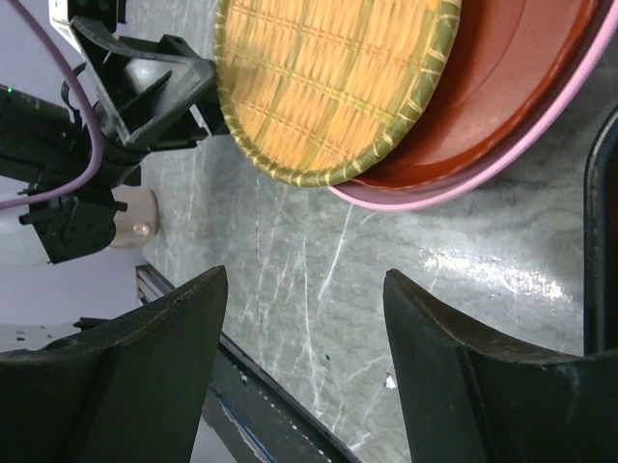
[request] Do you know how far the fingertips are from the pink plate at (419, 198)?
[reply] 0.066 metres
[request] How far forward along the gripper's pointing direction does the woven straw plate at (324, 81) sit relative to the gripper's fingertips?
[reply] 0.130 metres
